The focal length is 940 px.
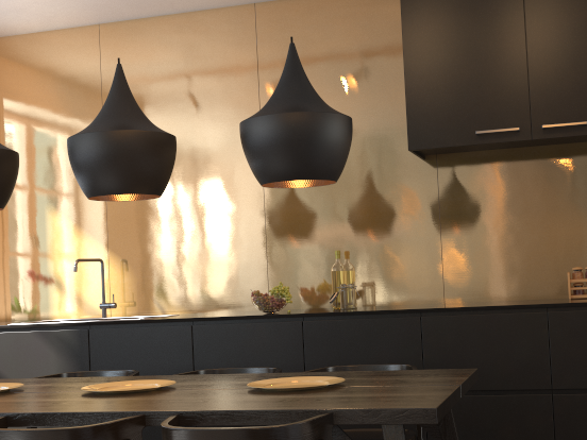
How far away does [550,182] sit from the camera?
5.28 meters

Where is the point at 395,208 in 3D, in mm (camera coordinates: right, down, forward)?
(600, -65, 5533)

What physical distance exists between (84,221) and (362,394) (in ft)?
11.5

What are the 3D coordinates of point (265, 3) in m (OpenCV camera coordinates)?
(-0.17, -1.33, 5.84)

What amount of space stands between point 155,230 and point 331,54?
61.3 inches

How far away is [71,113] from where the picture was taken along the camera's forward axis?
244 inches

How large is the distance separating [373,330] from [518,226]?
1.13 meters

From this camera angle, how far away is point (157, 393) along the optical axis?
11.1 ft

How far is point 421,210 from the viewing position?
5.49 m

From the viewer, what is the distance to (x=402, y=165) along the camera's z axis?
553 cm

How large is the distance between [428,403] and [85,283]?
3.77 metres

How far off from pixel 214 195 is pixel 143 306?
85 centimetres

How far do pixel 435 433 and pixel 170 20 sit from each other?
11.2ft

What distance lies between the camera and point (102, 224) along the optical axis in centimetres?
610

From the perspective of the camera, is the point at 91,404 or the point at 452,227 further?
the point at 452,227

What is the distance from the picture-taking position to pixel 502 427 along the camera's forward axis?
4606mm

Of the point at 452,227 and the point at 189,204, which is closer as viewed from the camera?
the point at 452,227

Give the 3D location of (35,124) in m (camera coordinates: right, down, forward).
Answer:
(-1.70, -0.63, 6.28)

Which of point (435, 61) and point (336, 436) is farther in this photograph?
point (435, 61)

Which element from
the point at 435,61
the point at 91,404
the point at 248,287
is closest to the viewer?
the point at 91,404

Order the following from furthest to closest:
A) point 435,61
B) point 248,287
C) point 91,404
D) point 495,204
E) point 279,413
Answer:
1. point 248,287
2. point 495,204
3. point 435,61
4. point 91,404
5. point 279,413

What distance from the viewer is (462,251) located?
541cm

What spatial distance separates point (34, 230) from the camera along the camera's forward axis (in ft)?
20.5
